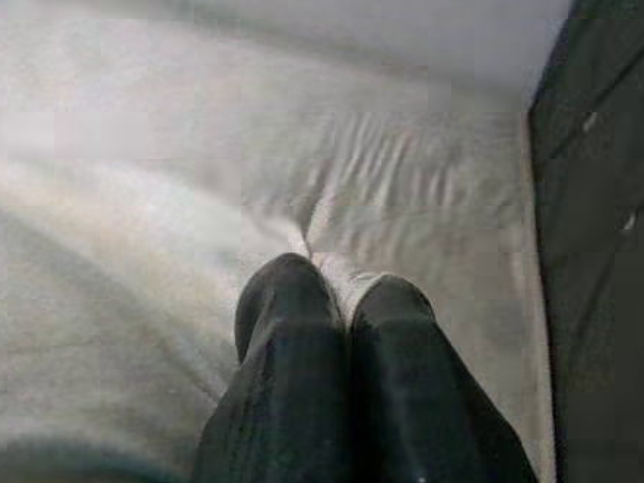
Would you say point (265, 343) lies more than 0.12 m from where the camera is? True or false? false
What's the depth of point (565, 99) in this frame? I need it in m. 0.947 m
need distance point (557, 177) to point (265, 343)
I need it in m. 0.879 m
